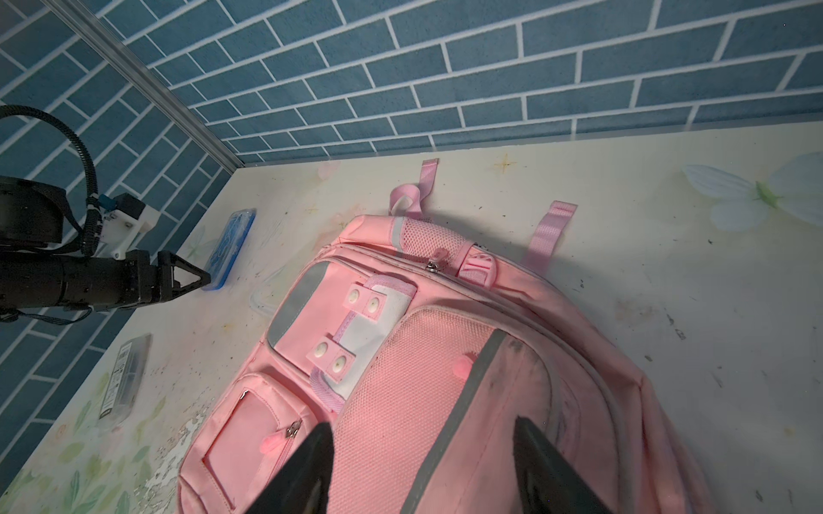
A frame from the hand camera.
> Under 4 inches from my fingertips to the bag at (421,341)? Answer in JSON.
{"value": false}
